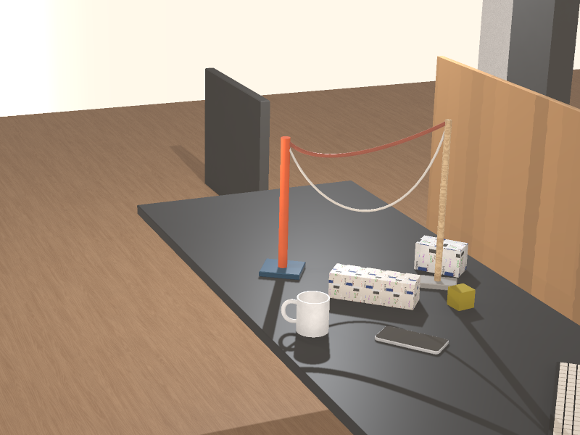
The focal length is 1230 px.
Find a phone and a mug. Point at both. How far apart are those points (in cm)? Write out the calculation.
Phone: pixel (412, 340), depth ≈ 282.1 cm
Mug: pixel (310, 313), depth ≈ 282.3 cm
Gap across the image ≈ 24.0 cm
Depth gap = 282.3 - 282.1 = 0.2 cm
Total distance = √(gap across the image² + depth gap²) = √(24.0² + 0.2²) = 24.0 cm
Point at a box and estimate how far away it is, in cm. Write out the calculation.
Position in the image: (374, 286)
Edge pixels: (329, 280), (419, 293)
Size in the image = √((419 - 329)² + (293 - 280)²) = 91 px
Physical size ≈ 22.5 cm
Depth = focal length × physical size / size in the image = 1230 × 22.5 / 91 = 304.1 cm
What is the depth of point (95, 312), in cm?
452.4
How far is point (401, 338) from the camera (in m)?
2.83
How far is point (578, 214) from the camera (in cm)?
338.9
